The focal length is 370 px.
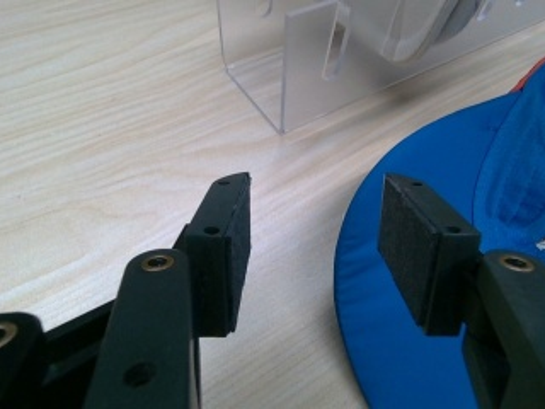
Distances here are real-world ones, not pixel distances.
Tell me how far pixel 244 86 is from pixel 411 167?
117mm

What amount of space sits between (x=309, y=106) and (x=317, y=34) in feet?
0.139

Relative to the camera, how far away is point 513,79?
0.233m

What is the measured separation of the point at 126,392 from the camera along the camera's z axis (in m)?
0.048

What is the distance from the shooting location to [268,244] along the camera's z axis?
16.4cm

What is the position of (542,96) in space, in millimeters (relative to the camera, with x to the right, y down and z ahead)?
(122, -49, 159)

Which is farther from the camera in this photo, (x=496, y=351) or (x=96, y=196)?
(x=96, y=196)

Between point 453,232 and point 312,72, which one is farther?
point 312,72

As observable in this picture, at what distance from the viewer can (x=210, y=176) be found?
0.184 metres

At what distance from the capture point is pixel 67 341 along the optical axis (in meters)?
0.067

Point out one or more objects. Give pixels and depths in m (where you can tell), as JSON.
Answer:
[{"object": "blue brim", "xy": [407, 339], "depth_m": 0.134}, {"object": "acrylic stand", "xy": [307, 69]}]

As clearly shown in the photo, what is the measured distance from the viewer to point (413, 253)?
86 mm

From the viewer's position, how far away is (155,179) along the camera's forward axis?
0.182 meters

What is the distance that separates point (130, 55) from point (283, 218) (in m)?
0.150

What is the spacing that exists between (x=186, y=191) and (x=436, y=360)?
12.8cm

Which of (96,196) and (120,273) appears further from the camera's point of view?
(96,196)

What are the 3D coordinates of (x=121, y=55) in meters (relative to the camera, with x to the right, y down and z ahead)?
(-0.093, -0.092, 0.233)

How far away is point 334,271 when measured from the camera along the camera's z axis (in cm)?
14.2
